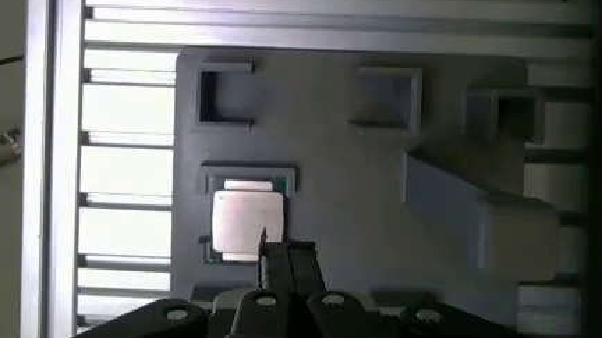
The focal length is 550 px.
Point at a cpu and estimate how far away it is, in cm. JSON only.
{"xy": [248, 220], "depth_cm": 32.8}
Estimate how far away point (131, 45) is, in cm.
34.9
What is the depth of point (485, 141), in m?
0.308
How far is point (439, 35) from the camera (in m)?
0.342
